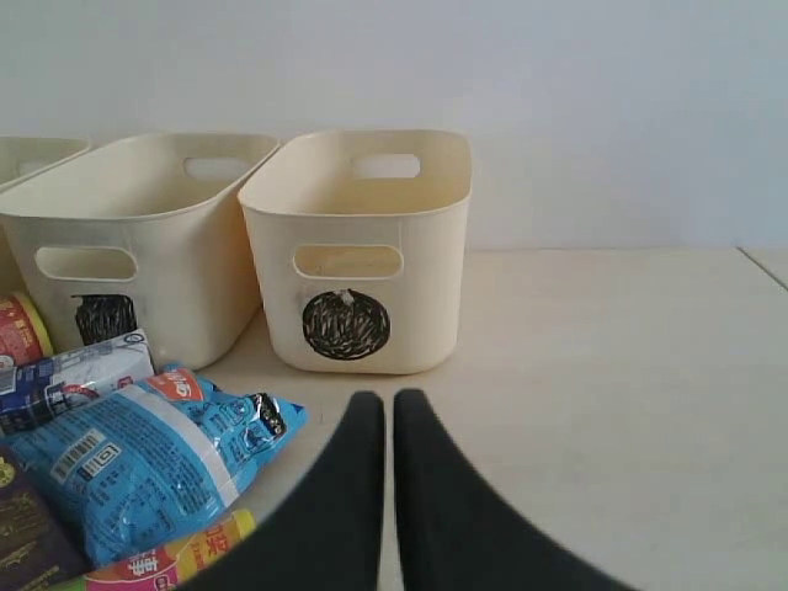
The left/right gap between the gripper fingers and the circle bin at (395, 276) measures 0.7 centimeters right.
